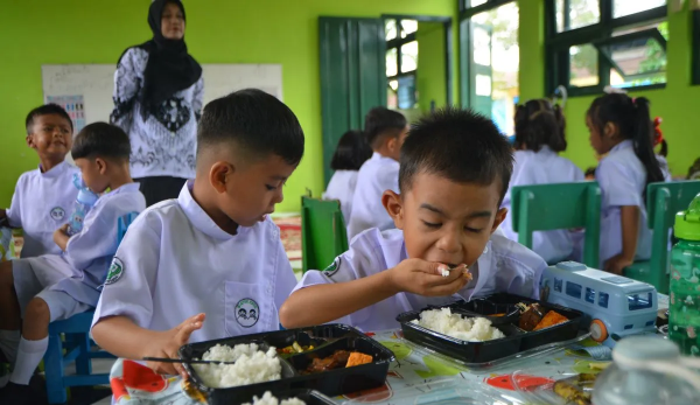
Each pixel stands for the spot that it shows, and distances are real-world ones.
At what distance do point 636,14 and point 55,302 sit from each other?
513cm

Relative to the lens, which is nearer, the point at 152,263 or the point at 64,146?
the point at 152,263

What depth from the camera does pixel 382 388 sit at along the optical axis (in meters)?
0.77

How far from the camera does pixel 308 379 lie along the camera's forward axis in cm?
72

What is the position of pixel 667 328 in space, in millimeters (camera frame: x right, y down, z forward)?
(530, 210, 958)

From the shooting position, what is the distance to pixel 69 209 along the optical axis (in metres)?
2.96

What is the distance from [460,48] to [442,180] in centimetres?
753

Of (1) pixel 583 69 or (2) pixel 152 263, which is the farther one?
(1) pixel 583 69

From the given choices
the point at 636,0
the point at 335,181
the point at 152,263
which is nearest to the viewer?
the point at 152,263

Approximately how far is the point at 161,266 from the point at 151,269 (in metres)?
0.03

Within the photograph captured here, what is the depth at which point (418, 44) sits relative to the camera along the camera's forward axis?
8.96m

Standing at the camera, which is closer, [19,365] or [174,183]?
[19,365]

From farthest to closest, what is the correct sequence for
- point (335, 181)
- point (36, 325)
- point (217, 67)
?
point (217, 67)
point (335, 181)
point (36, 325)

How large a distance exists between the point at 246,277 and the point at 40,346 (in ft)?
4.20

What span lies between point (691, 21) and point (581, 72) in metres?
1.40

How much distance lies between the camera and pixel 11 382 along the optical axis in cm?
232

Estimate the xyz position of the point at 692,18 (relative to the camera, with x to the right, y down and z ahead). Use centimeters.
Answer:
(270, -145, 452)

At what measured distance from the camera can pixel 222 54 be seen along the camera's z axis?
24.0 feet

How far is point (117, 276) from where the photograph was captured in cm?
117

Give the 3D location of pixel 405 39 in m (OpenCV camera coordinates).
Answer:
(0.89, -2.63, 9.27)

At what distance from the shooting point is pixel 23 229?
9.81ft

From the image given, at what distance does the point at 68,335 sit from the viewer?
9.14 ft

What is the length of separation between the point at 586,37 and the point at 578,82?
0.45 meters
